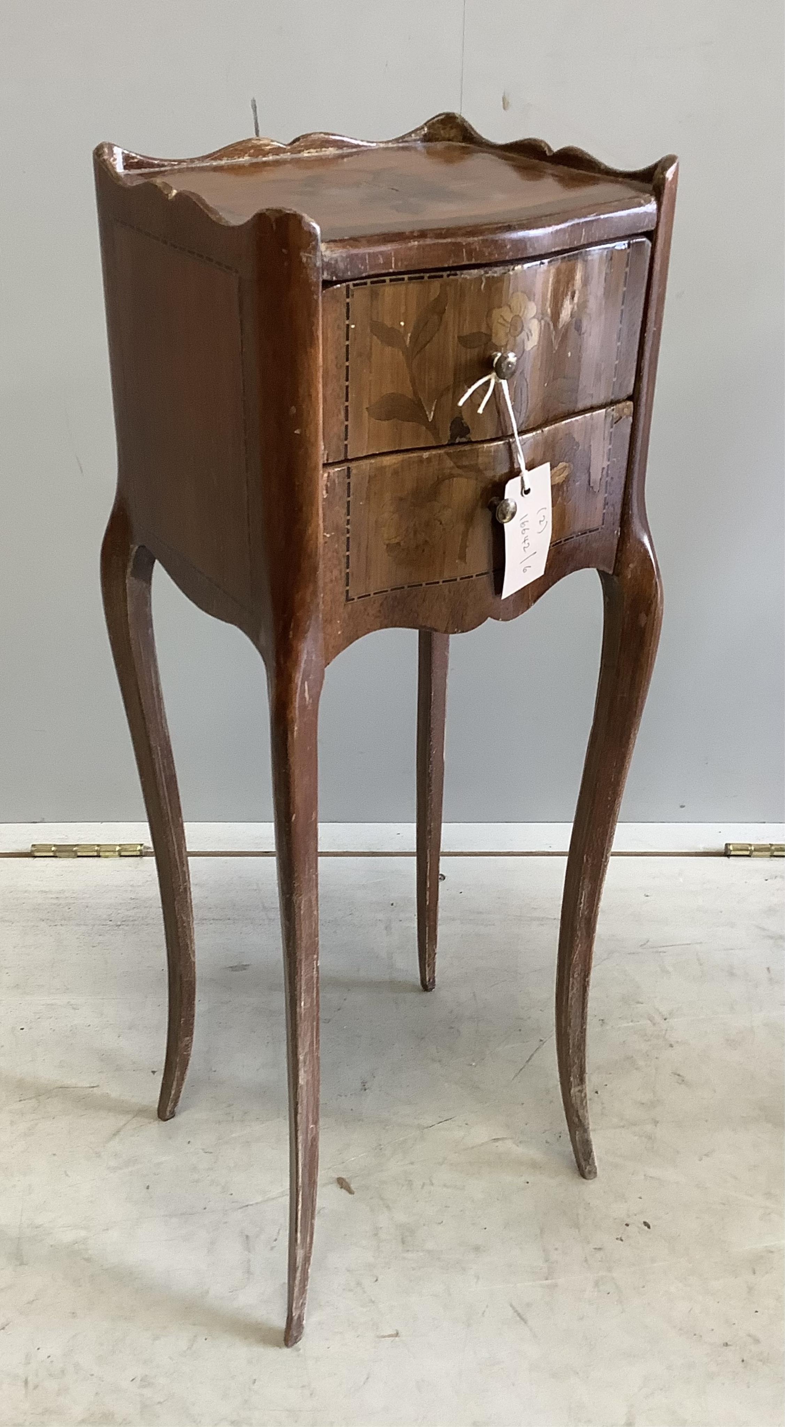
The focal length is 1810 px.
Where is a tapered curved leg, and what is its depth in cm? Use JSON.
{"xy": [298, 954], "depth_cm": 114.9}
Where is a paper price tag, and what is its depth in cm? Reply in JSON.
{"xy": [527, 530], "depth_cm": 111.6}
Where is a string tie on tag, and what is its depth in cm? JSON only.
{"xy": [513, 423], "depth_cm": 107.4}
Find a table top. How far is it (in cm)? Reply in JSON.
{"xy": [403, 190], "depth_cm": 114.0}
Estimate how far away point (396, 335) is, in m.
1.03
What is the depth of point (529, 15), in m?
1.43
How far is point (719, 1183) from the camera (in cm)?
137.8
